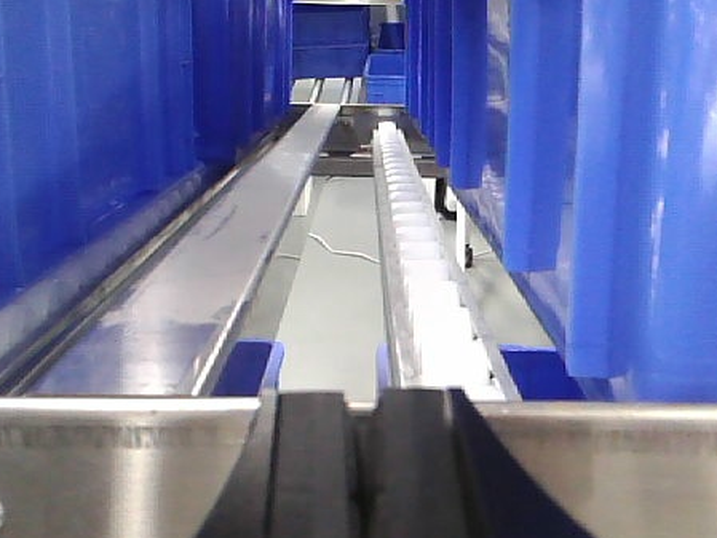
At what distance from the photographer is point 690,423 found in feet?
0.624

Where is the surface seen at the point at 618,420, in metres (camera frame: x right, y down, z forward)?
(0.061, 0.036, 0.189)

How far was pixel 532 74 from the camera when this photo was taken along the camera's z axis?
27.9 centimetres

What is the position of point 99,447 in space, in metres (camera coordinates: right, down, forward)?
(-0.062, 0.043, 0.193)

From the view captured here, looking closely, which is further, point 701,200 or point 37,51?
point 37,51

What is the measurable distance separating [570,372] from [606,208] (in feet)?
0.179

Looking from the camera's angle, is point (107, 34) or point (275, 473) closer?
point (275, 473)

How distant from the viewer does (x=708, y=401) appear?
0.677 ft

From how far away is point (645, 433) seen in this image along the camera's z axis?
0.190 meters

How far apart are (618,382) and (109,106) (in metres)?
0.292

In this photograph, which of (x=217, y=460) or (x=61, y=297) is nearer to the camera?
(x=217, y=460)

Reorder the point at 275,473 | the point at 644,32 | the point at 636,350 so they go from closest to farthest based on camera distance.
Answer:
1. the point at 275,473
2. the point at 644,32
3. the point at 636,350

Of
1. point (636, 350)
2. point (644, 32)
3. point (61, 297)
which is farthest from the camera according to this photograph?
point (61, 297)

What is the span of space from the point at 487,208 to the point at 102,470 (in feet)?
0.969

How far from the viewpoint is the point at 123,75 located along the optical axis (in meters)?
0.427

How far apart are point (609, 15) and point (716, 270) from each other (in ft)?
0.226

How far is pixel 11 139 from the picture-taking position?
0.937ft

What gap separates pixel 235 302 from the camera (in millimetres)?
357

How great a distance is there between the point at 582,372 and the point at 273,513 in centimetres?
16.8

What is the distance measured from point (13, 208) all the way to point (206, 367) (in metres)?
0.094

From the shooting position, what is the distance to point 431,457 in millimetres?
94

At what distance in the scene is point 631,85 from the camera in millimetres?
189

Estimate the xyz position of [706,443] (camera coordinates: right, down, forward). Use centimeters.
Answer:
(8.3, 4.1, 19.1)
